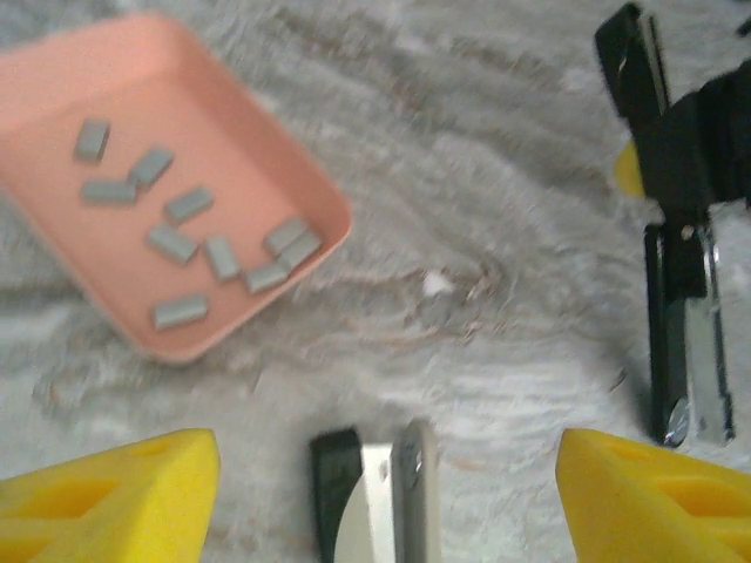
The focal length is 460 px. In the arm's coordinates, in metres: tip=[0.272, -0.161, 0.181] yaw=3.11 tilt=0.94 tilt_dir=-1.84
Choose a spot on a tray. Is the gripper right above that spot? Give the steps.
Tray: pixel (47, 82)
Where the gripper would land: (288, 487)
Error right in the picture ≈ -0.155 m
Error up in the picture ≈ 0.199 m
Picture right, in the arm's axes = (cos(yaw), sin(yaw)) = (cos(3.11), sin(3.11)) = (-1.000, 0.032)
Picture up, in the arm's axes = (-sin(yaw), cos(yaw)) = (-0.032, -1.000)
Move = error right · picture right + error up · picture up = -0.155 · (-1.000, 0.032) + 0.199 · (-0.032, -1.000) = (0.149, -0.204) m
Target = tip + move = (0.272, -0.161) + (0.149, -0.204) = (0.421, -0.365) m
Length of the move = √(0.149² + (-0.204)²) = 0.253 m
Lined up (within 0.02 m)? 0.253 ≥ 0.02, so no
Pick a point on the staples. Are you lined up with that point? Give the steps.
Staples: pixel (173, 244)
Where the gripper would land: (288, 487)
Error right in the picture ≈ -0.077 m
Error up in the picture ≈ 0.122 m
Picture right, in the arm's axes = (cos(yaw), sin(yaw)) = (cos(3.11), sin(3.11)) = (-1.000, 0.032)
Picture up, in the arm's axes = (-sin(yaw), cos(yaw)) = (-0.032, -1.000)
Move = error right · picture right + error up · picture up = -0.077 · (-1.000, 0.032) + 0.122 · (-0.032, -1.000) = (0.073, -0.124) m
Target = tip + move = (0.272, -0.161) + (0.073, -0.124) = (0.345, -0.285) m
Length of the move = √(0.073² + (-0.124)²) = 0.144 m
Lined up (within 0.02 m)? 0.144 ≥ 0.02, so no
